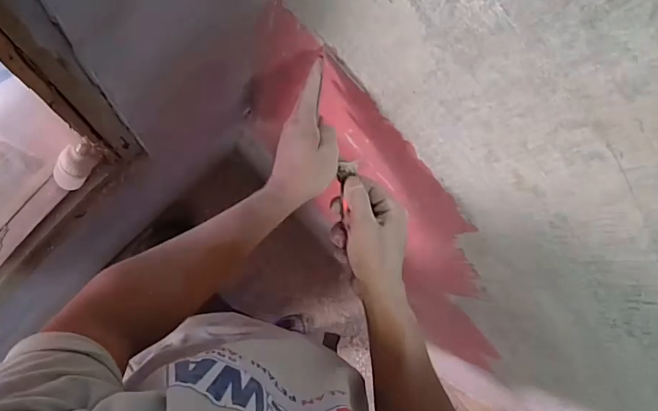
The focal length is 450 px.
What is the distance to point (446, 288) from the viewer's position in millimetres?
789

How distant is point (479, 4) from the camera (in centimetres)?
30.8

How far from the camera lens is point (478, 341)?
0.86m

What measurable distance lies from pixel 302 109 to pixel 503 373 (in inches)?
28.46

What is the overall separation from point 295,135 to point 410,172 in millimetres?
193

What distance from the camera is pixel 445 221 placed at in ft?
2.04

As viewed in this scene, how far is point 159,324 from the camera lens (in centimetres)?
39.5

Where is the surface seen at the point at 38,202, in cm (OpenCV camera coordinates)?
(-48.4, -1.2, 63.9)

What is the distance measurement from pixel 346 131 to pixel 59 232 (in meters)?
0.52

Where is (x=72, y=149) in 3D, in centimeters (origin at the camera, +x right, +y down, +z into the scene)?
(-38.2, -8.9, 59.3)

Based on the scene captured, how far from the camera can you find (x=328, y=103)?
0.65 metres

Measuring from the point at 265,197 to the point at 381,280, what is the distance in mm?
147

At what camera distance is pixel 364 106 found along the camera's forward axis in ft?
1.87

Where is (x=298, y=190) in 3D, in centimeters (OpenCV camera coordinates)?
(-3.2, -1.6, 47.1)

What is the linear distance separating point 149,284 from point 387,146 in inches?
14.32

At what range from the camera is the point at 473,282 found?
2.237ft

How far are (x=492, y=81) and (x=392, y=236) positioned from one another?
0.631ft

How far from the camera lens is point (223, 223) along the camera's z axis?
43.0 centimetres
